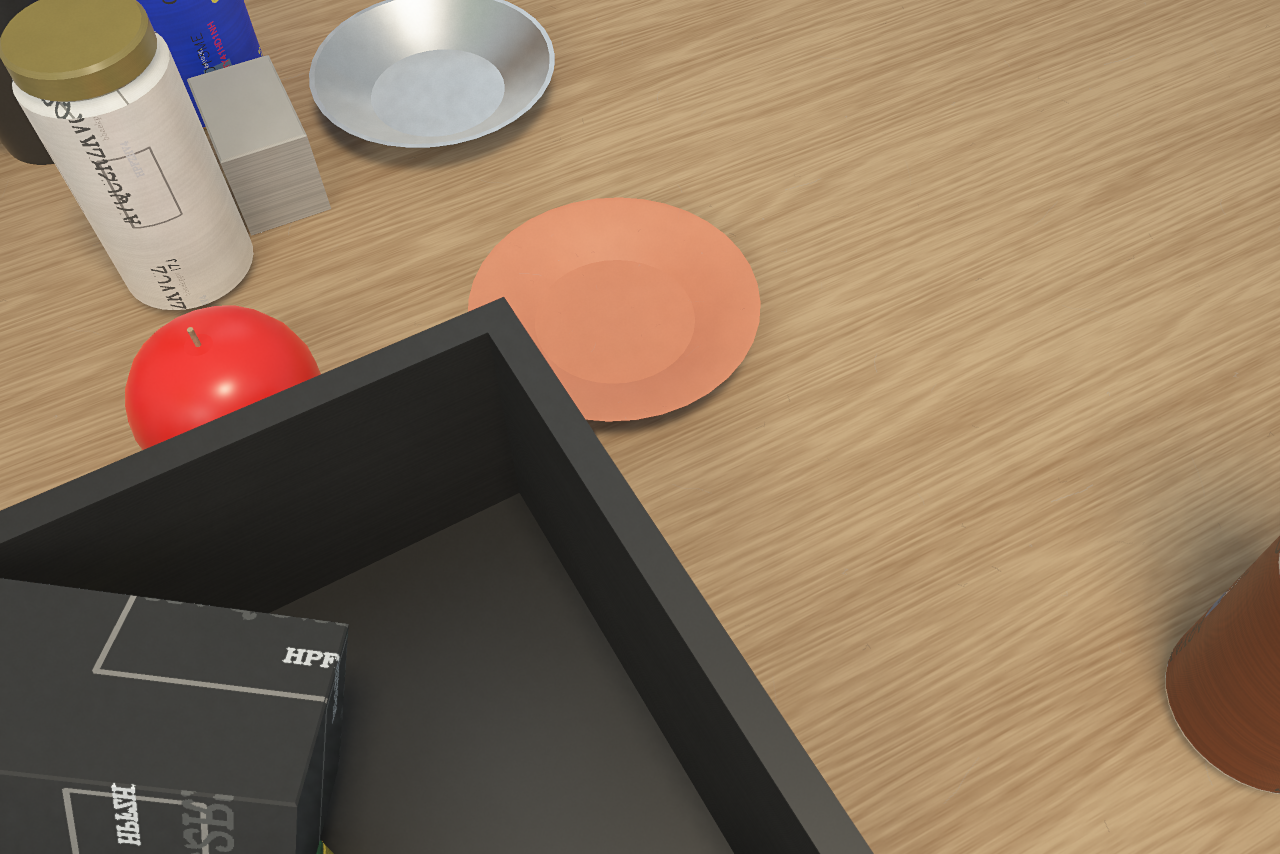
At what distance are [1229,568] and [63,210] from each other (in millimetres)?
627

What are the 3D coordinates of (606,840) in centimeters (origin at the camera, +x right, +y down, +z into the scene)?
(-1.3, 15.8, 42.5)

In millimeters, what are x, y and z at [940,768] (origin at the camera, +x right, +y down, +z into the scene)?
(120, 136, 442)

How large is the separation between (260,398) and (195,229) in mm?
124

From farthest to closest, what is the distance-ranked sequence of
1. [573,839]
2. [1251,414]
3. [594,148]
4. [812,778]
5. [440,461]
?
[594,148] → [1251,414] → [440,461] → [573,839] → [812,778]

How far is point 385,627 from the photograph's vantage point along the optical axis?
475 millimetres

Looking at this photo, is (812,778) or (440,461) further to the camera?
(440,461)

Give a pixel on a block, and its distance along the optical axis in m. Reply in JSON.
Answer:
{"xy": [260, 144], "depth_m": 0.572}

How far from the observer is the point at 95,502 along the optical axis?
376mm

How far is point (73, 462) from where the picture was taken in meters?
0.528

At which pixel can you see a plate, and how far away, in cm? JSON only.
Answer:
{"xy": [627, 302], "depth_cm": 57.5}

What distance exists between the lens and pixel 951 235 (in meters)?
0.605

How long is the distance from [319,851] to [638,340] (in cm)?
28.2

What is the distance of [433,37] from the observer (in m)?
0.695

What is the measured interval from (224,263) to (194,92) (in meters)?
0.104

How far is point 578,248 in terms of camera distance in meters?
0.591

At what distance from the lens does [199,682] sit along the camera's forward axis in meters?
0.338

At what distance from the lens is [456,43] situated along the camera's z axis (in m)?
0.694

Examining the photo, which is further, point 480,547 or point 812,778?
point 480,547
